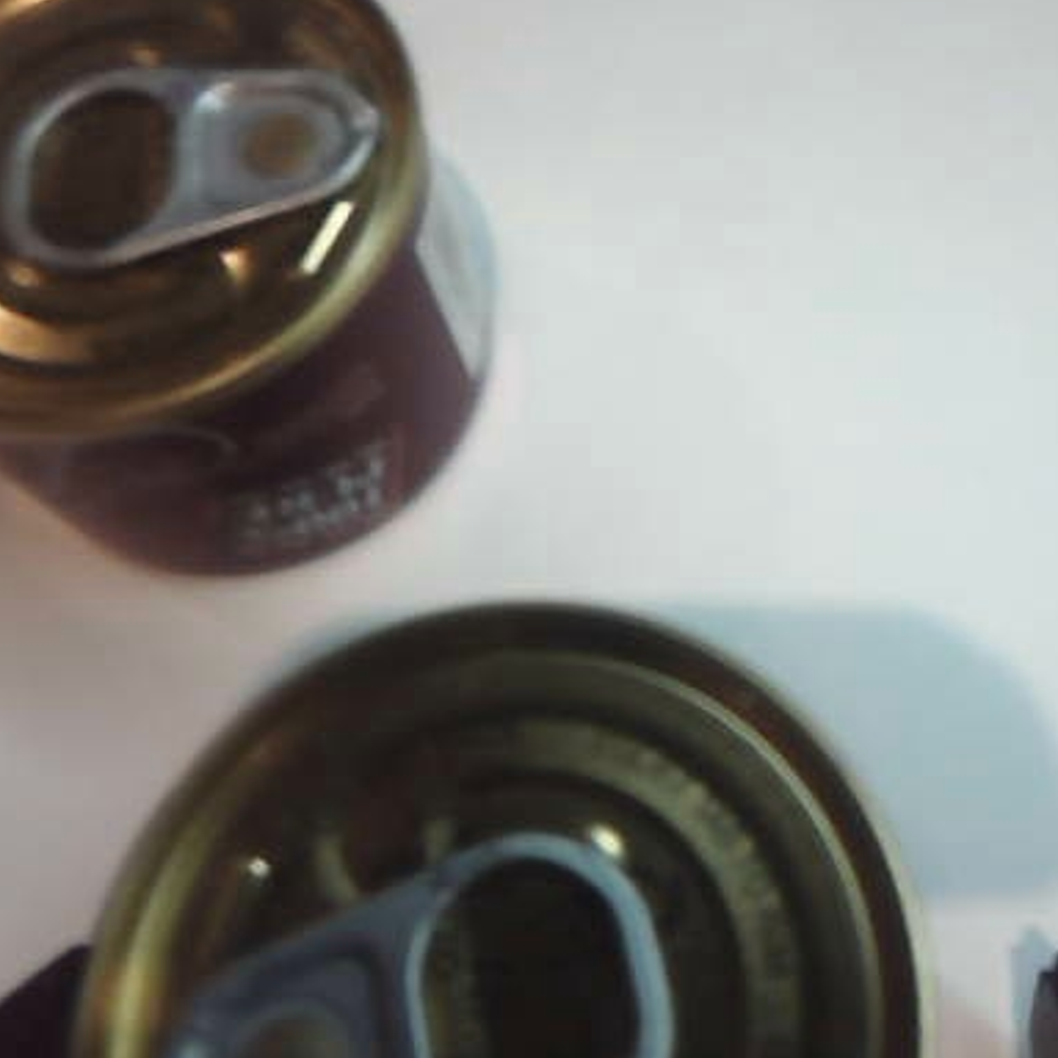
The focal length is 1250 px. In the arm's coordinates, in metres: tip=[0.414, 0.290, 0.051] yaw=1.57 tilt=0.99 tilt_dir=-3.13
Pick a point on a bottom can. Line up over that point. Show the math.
Bottom can: at (517, 896)
Where the gripper would land: (578, 996)
Error right in the image ≈ -0.002 m
Error up in the image ≈ 0.005 m
Image right, in the arm's axes = (cos(yaw), sin(yaw)) = (cos(1.57), sin(1.57)) = (0.001, 1.000)
Image up, in the arm's axes = (-sin(yaw), cos(yaw)) = (-1.000, 0.001)
Move = error right × image right + error up × image up = -0.002 × (0.001, 1.000) + 0.005 × (-1.000, 0.001) = (-0.005, -0.002) m
Target = tip + move = (0.414, 0.290) + (-0.005, -0.002) = (0.409, 0.288) m
Distance to move = √((-0.005)² + (-0.002)²) = 0.005 m
Lined up before the move (within 0.02 m)? 0.005 < 0.02, so yes
